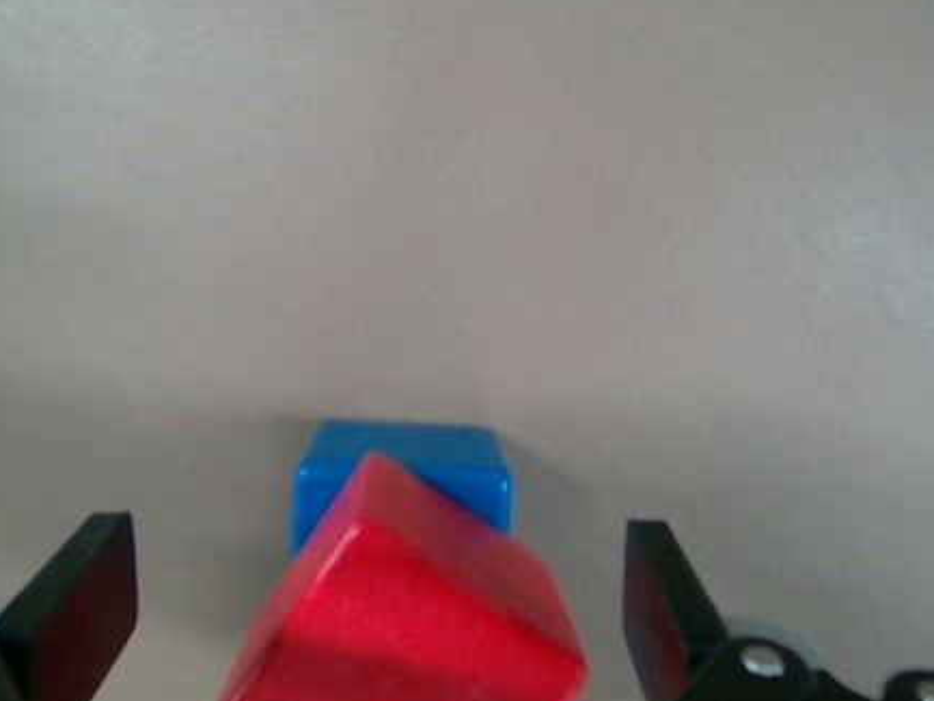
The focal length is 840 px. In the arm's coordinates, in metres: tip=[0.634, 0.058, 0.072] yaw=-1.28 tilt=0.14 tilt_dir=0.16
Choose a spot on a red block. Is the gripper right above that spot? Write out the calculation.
Red block: at (410, 630)
Spot straight below the gripper: (388, 540)
Offset right in the picture ≈ 0.004 m
Offset up in the picture ≈ -0.007 m
Picture right, in the arm's axes = (cos(yaw), sin(yaw)) = (cos(-1.28), sin(-1.28)) = (0.287, -0.958)
Picture up, in the arm's axes = (-sin(yaw), cos(yaw)) = (0.958, 0.287)
Move = offset right × picture right + offset up × picture up = 0.004 × (0.287, -0.958) + (-0.007) × (0.958, 0.287) = (-0.006, -0.006) m
Target = tip + move = (0.634, 0.058) + (-0.006, -0.006) = (0.628, 0.052) m
Length of the move = √((-0.006)² + (-0.006)²) = 0.008 m
Lined up (within 0.02 m)? 0.008 < 0.02, so yes
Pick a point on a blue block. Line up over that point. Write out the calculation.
Blue block: at (460, 460)
Spot straight below the gripper: (388, 540)
Offset right in the picture ≈ 0.016 m
Offset up in the picture ≈ 0.007 m
Picture right, in the arm's axes = (cos(yaw), sin(yaw)) = (cos(-1.28), sin(-1.28)) = (0.287, -0.958)
Picture up, in the arm's axes = (-sin(yaw), cos(yaw)) = (0.958, 0.287)
Move = offset right × picture right + offset up × picture up = 0.016 × (0.287, -0.958) + 0.007 × (0.958, 0.287) = (0.011, -0.013) m
Target = tip + move = (0.634, 0.058) + (0.011, -0.013) = (0.645, 0.045) m
Length of the move = √(0.011² + (-0.013)²) = 0.017 m
Lined up already (within 0.02 m)? 0.017 < 0.02, so yes
